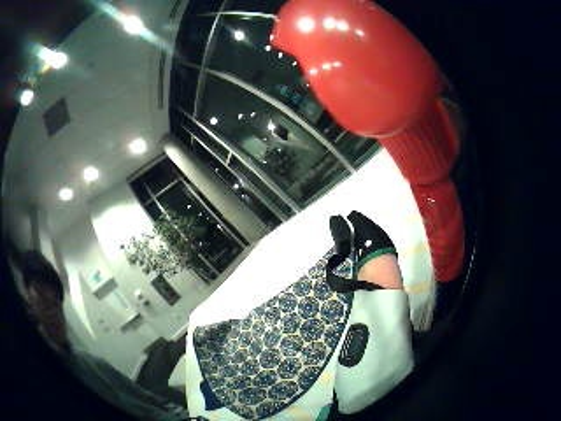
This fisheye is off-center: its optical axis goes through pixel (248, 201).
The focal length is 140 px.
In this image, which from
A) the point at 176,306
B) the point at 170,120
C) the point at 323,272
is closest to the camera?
the point at 323,272

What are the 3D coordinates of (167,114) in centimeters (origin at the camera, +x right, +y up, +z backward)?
(-202.1, 214.8, -266.9)

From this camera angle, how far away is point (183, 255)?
6.272 ft

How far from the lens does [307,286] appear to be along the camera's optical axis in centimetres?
20.4

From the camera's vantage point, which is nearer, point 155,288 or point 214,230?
point 155,288

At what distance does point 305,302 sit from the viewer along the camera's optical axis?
0.183 meters

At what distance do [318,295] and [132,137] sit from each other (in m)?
3.940

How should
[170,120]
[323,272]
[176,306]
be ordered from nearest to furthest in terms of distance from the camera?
1. [323,272]
2. [176,306]
3. [170,120]

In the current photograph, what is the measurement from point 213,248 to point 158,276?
4.868 feet

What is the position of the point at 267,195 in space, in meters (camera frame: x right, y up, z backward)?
(0.361, 0.113, -2.658)

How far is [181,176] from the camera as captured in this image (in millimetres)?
3702

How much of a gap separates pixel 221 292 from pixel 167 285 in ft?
8.046

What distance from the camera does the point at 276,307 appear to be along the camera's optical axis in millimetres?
217

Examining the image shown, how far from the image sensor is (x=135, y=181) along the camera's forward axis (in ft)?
10.527

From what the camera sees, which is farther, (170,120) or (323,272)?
(170,120)

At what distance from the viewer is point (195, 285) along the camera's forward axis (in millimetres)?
2470

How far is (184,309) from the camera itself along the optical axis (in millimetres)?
2119

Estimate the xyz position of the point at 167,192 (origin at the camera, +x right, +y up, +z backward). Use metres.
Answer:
(-2.304, 0.261, -3.472)

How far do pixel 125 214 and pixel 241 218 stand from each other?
2.856 m

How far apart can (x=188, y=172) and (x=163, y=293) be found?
105.66 inches

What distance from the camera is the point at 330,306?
5.93 inches

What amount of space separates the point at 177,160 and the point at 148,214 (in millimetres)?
1522

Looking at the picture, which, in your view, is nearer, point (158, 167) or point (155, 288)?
point (155, 288)
